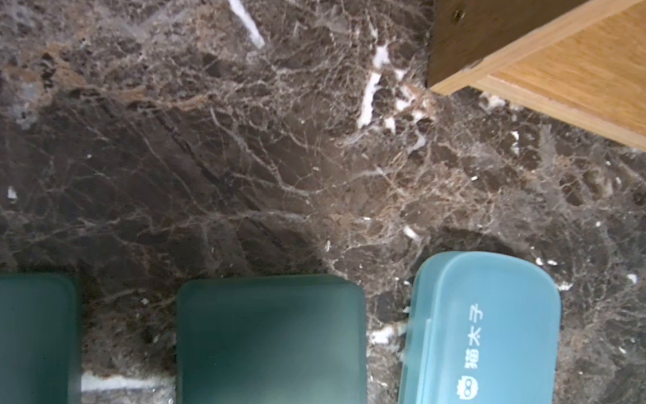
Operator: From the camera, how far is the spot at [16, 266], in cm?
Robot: 11.8
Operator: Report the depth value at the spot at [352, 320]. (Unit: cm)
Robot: 13.6
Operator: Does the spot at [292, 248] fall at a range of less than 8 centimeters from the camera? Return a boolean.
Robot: false
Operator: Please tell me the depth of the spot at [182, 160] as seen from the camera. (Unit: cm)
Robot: 14.4
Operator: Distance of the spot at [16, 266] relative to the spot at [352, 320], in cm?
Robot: 11.9
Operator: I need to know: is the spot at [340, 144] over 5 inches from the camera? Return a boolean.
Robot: true
